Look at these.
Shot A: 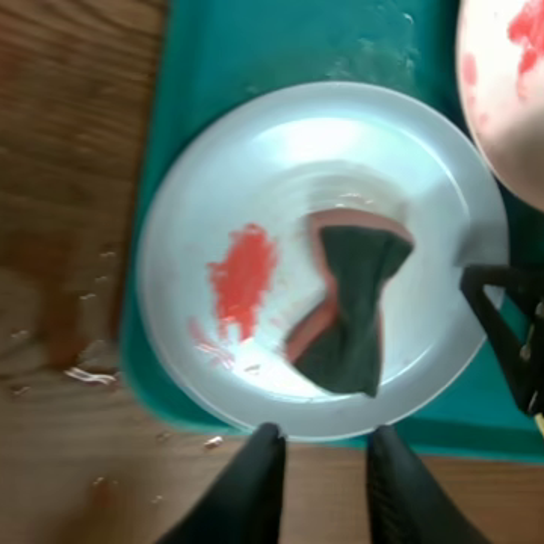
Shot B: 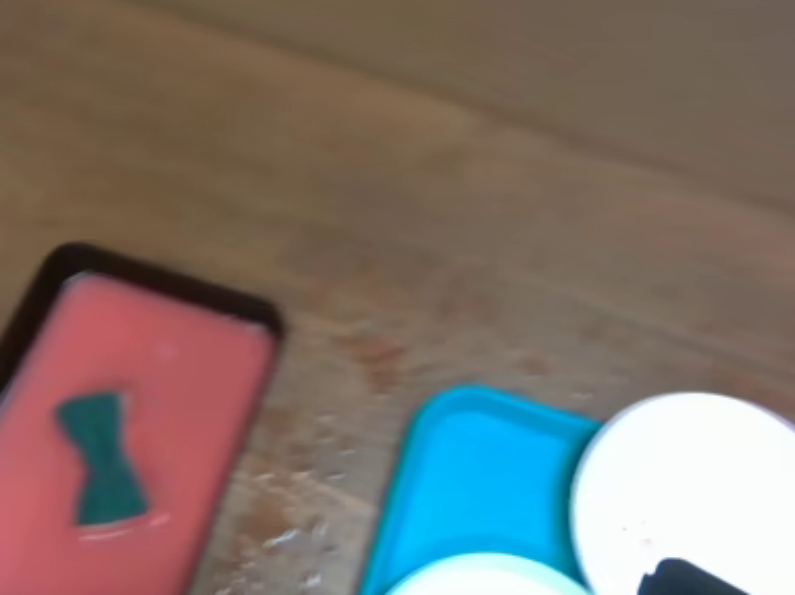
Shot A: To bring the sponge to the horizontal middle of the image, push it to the left.
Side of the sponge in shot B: left.
